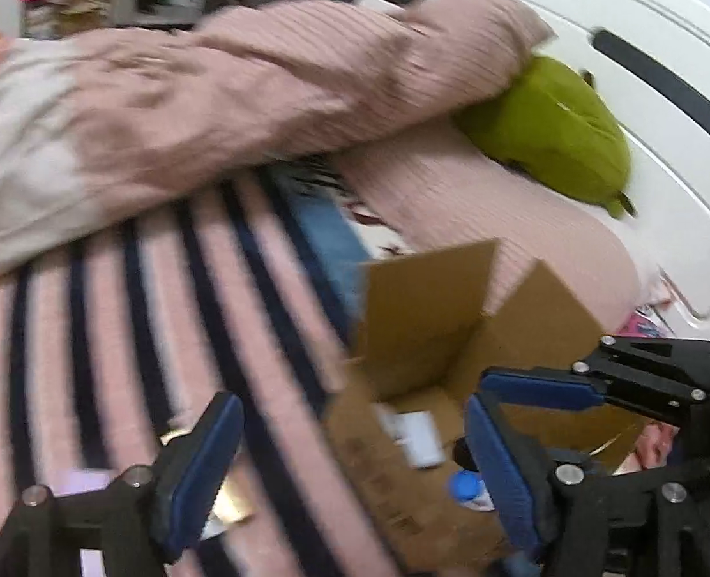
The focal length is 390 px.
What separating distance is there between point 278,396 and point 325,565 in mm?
151

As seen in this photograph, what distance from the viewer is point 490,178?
22.50 inches

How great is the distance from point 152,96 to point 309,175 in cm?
27.2

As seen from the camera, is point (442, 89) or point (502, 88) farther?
point (502, 88)

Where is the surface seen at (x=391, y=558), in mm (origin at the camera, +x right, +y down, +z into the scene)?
(29, 213, 255)

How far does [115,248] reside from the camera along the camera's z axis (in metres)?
0.383

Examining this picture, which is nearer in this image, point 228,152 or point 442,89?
point 228,152

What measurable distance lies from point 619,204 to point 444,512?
0.603 metres

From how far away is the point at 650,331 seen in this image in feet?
1.428

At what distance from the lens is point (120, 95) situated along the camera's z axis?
335mm

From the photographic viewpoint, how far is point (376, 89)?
474mm

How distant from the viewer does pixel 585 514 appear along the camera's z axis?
61 mm

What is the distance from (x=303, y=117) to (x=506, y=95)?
0.359 metres

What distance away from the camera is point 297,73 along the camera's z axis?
0.410 metres

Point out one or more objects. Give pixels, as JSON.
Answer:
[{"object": "headboard", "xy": [675, 73]}]

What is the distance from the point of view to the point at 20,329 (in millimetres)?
278

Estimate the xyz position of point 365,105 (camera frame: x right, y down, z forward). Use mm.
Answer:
(14, -242, 479)

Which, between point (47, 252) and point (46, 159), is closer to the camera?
point (46, 159)
